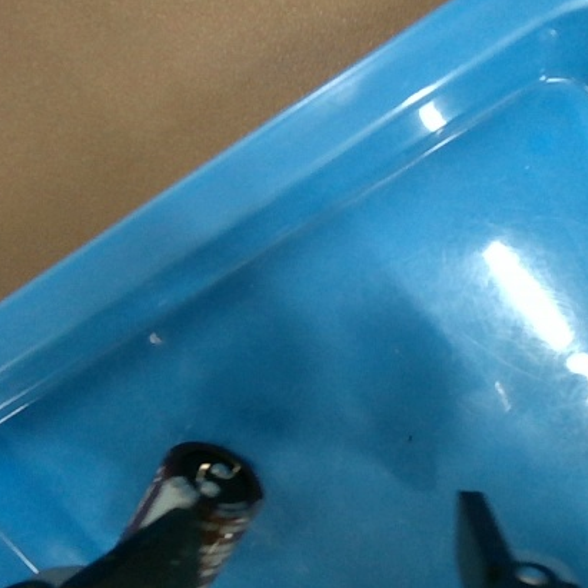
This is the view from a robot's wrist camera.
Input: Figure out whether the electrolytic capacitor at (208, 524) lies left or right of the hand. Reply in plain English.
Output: That's left.
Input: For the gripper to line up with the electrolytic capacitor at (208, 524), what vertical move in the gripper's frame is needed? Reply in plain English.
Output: You need 8 millimeters up.
